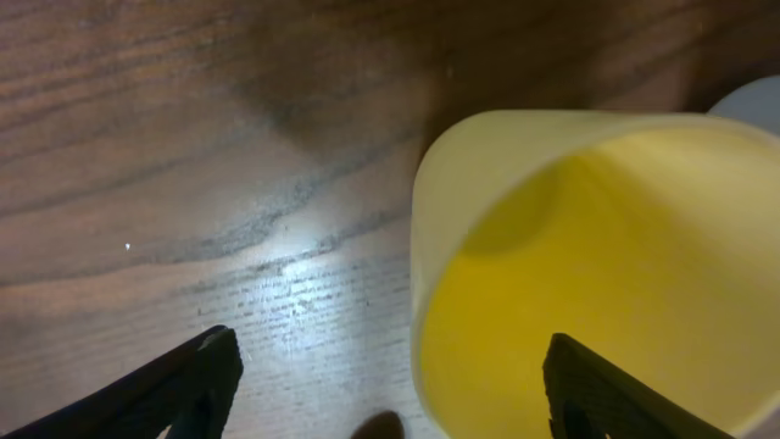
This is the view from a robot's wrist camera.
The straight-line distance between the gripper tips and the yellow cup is 9.2 cm.
